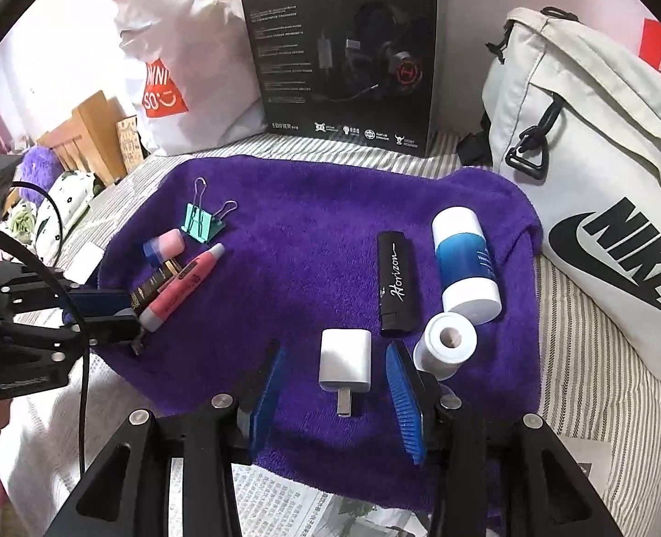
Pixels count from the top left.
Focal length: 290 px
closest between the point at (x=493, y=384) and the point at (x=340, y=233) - The point at (x=493, y=384)
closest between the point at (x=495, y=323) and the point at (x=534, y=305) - The point at (x=534, y=305)
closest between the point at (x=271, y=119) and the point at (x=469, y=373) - The point at (x=469, y=373)
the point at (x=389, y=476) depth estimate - 11.4 centimeters
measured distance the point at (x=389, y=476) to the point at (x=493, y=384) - 7.7 centimeters
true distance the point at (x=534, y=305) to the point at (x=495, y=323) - 3.0 centimeters
